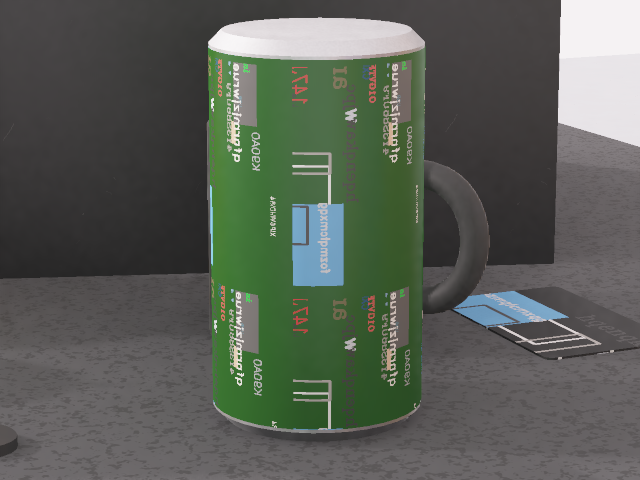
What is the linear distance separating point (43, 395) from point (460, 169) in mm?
233

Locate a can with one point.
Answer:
(317, 225)

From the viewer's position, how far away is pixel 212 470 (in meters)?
0.563

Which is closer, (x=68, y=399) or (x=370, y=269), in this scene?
(x=370, y=269)

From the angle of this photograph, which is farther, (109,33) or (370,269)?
(109,33)

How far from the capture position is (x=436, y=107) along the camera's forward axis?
787 mm

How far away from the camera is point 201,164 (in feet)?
2.563

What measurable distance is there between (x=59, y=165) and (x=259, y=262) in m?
0.220

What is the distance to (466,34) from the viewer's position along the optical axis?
0.781m

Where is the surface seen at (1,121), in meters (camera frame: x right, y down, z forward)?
(-0.126, -0.047, 0.769)

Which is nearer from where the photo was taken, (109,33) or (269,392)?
(269,392)

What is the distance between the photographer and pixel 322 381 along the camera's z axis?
57.9 centimetres

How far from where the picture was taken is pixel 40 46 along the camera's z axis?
764mm

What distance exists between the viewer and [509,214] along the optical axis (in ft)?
2.625

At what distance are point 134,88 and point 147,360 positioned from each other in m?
0.144

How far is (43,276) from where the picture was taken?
785mm

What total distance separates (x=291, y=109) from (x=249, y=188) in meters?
0.028

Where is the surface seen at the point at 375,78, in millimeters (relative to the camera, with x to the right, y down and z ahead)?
(16, -47, 563)
